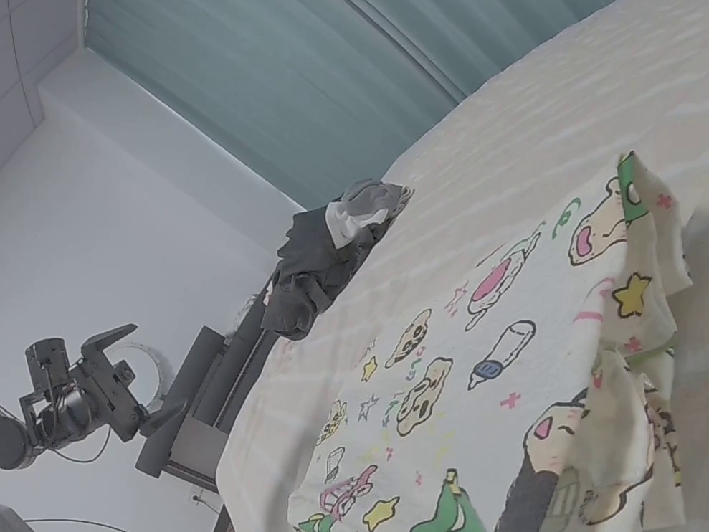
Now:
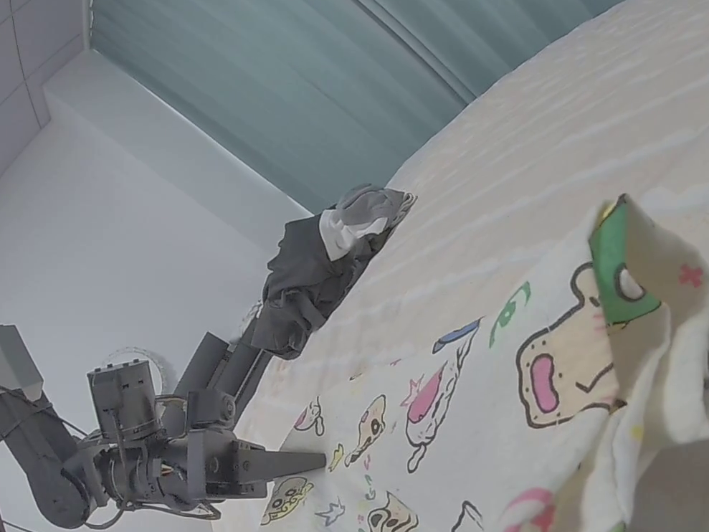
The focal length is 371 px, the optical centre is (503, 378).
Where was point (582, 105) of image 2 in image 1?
[559, 111]
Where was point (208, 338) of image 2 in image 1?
[205, 332]
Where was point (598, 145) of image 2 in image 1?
[569, 146]
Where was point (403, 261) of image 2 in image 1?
[406, 245]
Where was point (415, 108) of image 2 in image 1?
[407, 106]
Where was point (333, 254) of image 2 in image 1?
[338, 242]
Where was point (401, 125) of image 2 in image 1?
[394, 122]
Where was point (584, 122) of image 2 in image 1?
[559, 126]
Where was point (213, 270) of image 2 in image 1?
[209, 266]
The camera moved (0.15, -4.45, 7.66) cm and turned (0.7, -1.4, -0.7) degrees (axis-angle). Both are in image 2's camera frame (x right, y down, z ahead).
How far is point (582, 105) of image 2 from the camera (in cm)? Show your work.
In image 1: (559, 111)
Lens distortion: too large to triangulate
Estimated depth ~ 35.5 cm
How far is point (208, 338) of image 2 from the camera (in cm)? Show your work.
In image 1: (205, 332)
Lens distortion: too large to triangulate
Estimated depth ~ 199.7 cm
